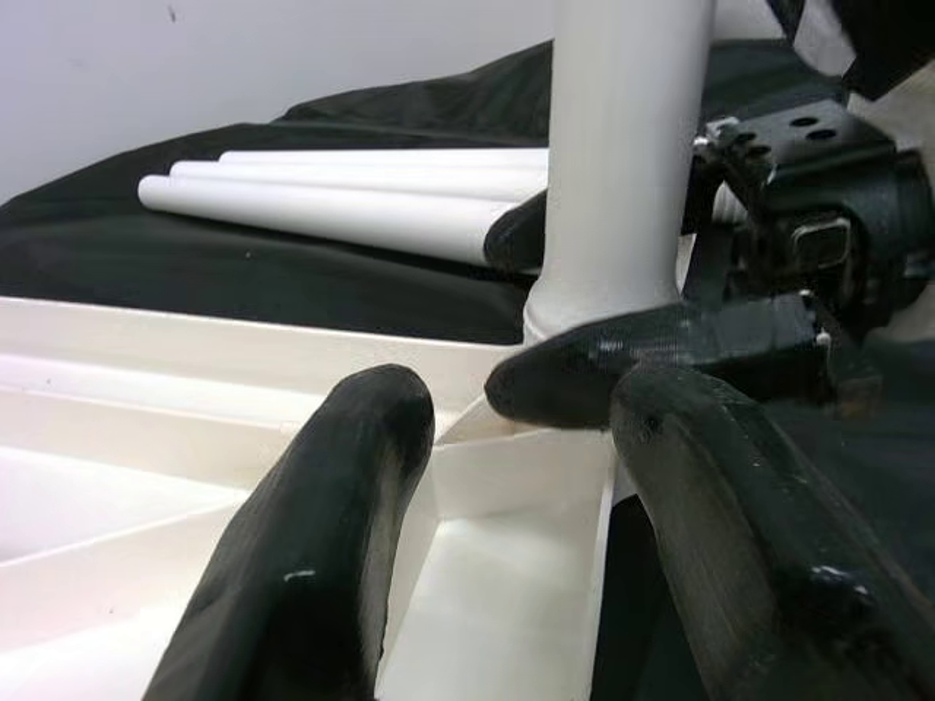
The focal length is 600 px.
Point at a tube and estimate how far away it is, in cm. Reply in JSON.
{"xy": [628, 72], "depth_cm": 11.4}
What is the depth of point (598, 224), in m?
0.128
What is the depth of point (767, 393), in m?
0.111
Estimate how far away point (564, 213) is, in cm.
13.2
